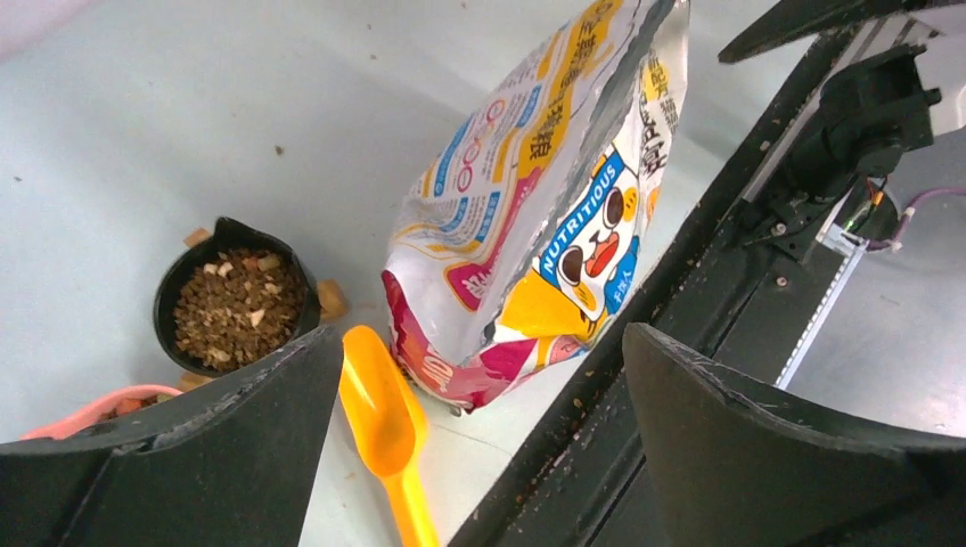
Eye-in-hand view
Does the small black bowl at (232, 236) lie left or right of the jaws? Answer: left
Please report the left/right offset of the bag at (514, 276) from the gripper. I need it in cm. Use signs: + is right. Answer: +1.4
10 centimeters forward along the gripper axis — would that still leave it short of the bag? Answer: No.
Given the gripper's current pointing direction, how far ahead of the fingertips is the small black bowl, in cm? Answer: 22.0
